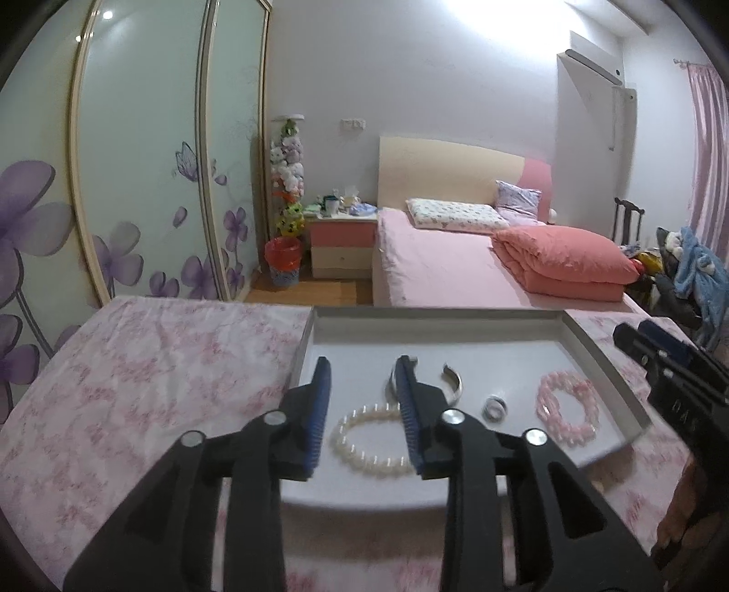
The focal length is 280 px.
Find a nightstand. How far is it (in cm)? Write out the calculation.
Pixel: (342, 239)
Endpoints: (341, 213), (341, 278)
Size in the image = 278 − 213 = 65 px
Physical size ≈ 45.2 cm
Distance = focal length × physical size / size in the image = 280 × 45.2 / 65 = 194.7 cm
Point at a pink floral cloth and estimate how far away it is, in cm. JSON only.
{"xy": [150, 370], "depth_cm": 22.9}
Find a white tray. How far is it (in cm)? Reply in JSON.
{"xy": [500, 352], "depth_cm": 28.1}
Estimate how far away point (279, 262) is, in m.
1.789
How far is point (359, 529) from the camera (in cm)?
13.1
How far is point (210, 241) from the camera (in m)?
1.296
